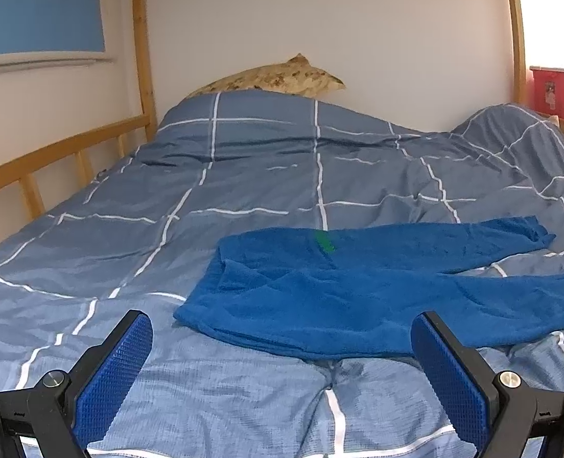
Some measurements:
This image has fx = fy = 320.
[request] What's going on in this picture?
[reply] A gripper with two blue-padded fingers faces a rumpled blue-grey duvet with white lines, with a bright blue cloth lying on top of it.
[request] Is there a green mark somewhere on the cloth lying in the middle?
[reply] Yes, there is.
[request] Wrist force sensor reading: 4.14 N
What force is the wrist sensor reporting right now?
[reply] The wrist sensor is reporting 4.14 N.
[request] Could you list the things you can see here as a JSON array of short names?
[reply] ["duvet with white lines", "blue cloth", "wooden bed frame", "patterned yellowish-brown item", "red item at the right edge", "blue window blind", "wall", "gripper fingers"]
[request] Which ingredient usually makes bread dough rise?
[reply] Yeast.
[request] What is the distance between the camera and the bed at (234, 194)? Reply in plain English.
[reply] Approximately 71.4cm.
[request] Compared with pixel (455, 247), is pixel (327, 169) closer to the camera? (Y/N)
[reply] N
